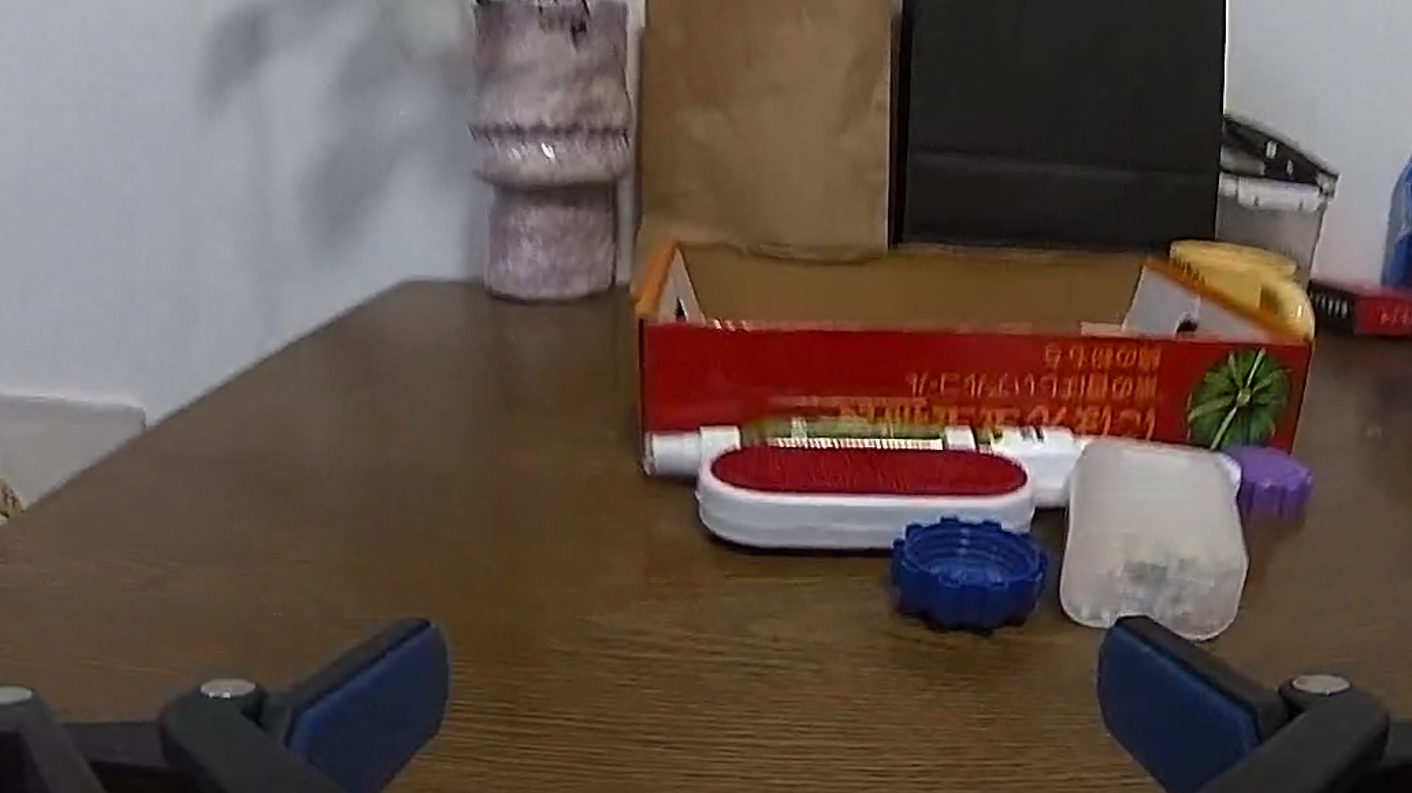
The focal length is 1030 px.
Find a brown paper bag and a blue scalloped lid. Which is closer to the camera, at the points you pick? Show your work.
Brown paper bag: at (769, 107), depth ≈ 79.5 cm
Blue scalloped lid: at (968, 572), depth ≈ 33.3 cm
Compare the depths: 33.3 < 79.5
Answer: blue scalloped lid
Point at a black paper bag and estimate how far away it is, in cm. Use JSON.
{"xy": [1063, 66], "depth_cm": 73.3}
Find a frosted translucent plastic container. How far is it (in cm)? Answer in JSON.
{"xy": [1155, 538], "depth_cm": 32.8}
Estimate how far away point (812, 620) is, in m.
0.339
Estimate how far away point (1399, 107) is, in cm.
83.1
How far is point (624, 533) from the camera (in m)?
0.400
